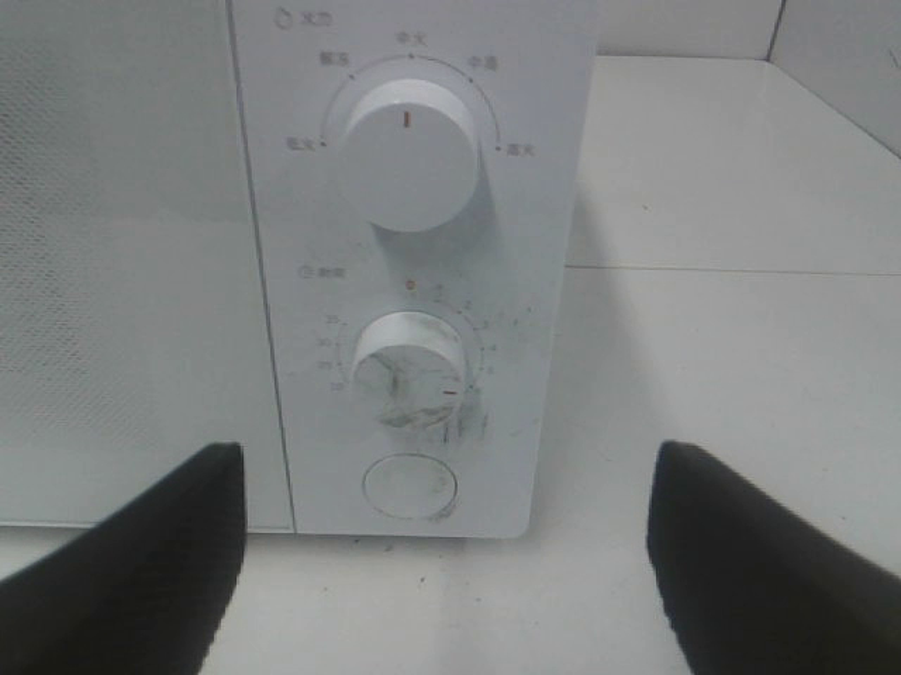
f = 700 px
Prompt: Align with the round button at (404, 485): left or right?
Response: Left

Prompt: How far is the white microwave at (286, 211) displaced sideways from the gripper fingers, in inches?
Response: 1.8 inches left

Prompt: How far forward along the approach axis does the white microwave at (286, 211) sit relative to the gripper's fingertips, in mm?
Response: 102 millimeters

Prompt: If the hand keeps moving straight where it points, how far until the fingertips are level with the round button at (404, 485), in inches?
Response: 4.9 inches

